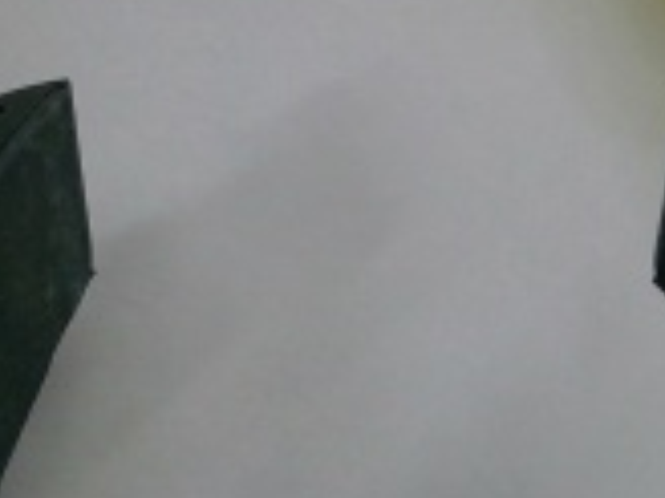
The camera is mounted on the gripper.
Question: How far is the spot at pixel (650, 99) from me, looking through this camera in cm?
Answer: 20.2 cm.

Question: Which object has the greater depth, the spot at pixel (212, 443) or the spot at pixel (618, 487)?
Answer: The spot at pixel (618, 487).

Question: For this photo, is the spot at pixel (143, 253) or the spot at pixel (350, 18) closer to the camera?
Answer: The spot at pixel (143, 253).

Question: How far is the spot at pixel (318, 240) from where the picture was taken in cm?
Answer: 14.6 cm.

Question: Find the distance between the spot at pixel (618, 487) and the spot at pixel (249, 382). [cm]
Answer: 6.8 cm.

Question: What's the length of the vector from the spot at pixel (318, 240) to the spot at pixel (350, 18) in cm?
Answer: 5.0 cm.

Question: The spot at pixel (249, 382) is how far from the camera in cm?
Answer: 13.0 cm.

